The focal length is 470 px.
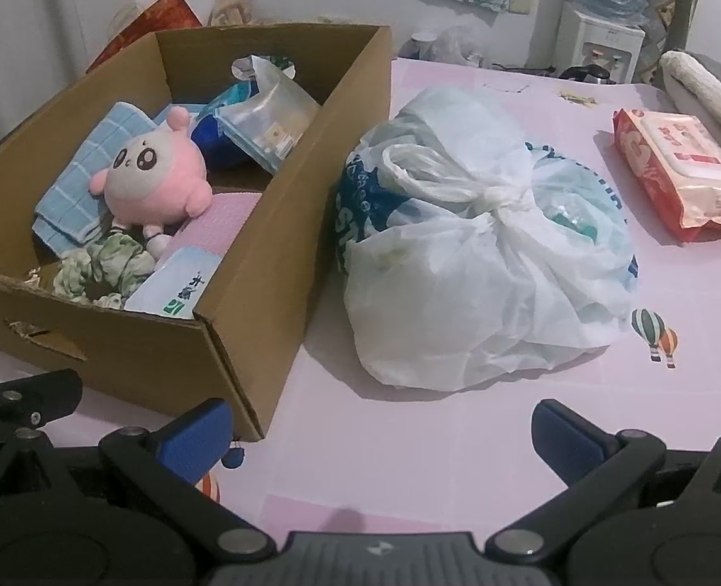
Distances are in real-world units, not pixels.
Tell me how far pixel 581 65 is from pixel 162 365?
167.8cm

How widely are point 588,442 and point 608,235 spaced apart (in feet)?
0.748

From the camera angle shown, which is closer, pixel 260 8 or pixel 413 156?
pixel 413 156

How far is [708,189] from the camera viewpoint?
13.67 inches

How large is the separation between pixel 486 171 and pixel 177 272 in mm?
196

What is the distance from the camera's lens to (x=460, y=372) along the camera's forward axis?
26.6cm

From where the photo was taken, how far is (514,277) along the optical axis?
24.6cm

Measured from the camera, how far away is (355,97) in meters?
0.331

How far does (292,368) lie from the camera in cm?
30.1

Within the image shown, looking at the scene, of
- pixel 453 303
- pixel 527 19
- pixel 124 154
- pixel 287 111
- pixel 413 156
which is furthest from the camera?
pixel 527 19

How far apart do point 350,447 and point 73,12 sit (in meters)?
1.638

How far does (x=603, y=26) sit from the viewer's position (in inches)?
49.37

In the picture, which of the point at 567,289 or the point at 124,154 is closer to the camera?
the point at 567,289

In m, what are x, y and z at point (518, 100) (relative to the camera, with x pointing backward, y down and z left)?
(-0.547, -0.248, -0.200)

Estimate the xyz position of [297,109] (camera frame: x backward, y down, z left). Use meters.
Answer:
(-0.407, -0.168, 0.059)

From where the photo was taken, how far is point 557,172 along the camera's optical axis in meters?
0.296

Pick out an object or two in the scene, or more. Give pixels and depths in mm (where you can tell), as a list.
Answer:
- water dispenser (607, 36)
- red wipes pack (682, 174): 361 mm
- pink table (437, 426): 271 mm
- tied plastic bag (487, 250): 248 mm

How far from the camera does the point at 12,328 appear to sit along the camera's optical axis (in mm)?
254
